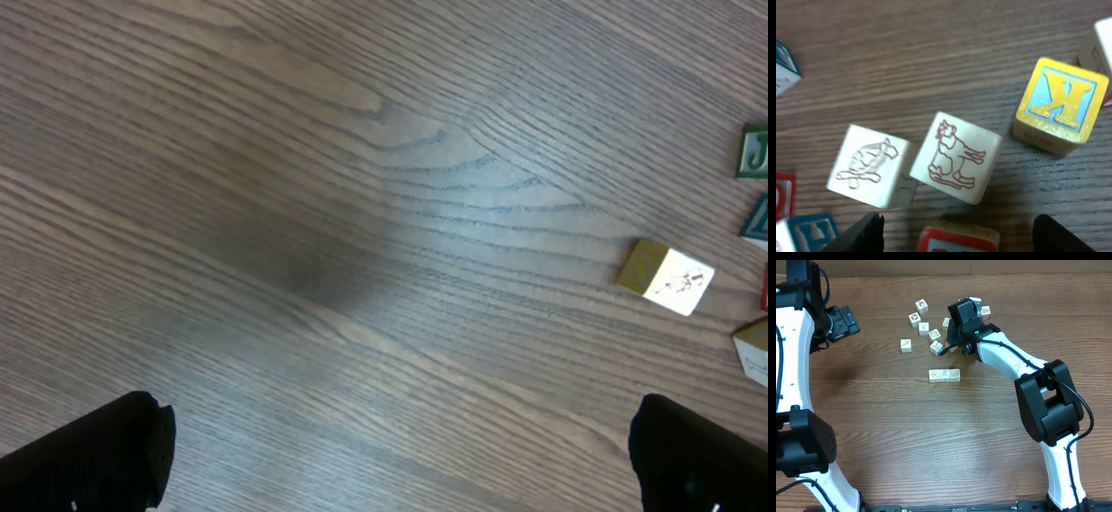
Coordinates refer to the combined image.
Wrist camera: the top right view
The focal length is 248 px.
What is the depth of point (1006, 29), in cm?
14.4
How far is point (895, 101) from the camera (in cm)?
14.4
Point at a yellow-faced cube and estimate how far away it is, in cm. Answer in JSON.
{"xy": [1061, 100], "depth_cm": 9.8}
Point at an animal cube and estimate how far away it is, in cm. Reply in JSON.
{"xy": [954, 158], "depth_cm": 10.0}
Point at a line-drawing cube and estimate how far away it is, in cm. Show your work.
Location: (868, 165)
Endpoints: (837, 155), (915, 181)
Span in the image = sqrt((915 - 837)^2 + (181 - 155)^2) = 82 px
Actual span ≈ 3.7 cm
Depth = focal length * actual span / span in the image = 248 * 3.7 / 82 = 11.2 cm
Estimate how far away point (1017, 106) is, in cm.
13.2
